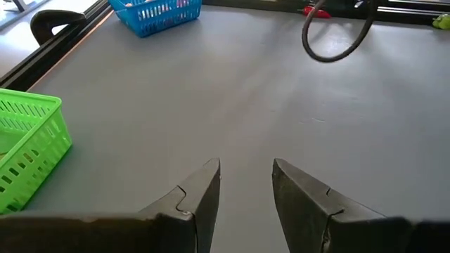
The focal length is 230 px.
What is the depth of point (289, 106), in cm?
29.1
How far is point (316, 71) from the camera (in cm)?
33.9
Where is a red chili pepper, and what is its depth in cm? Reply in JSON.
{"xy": [322, 14], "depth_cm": 44.4}
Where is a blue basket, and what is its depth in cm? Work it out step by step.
Location: (149, 17)
Edge pixels: (119, 18), (195, 18)
Apparent span = 195 - 119 = 76 px
Physical span ≈ 13.3 cm
Depth = focal length * physical span / apparent span = 230 * 13.3 / 76 = 40.2 cm
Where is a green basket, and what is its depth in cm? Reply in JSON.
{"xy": [35, 138], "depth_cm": 19.0}
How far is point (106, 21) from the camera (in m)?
0.42
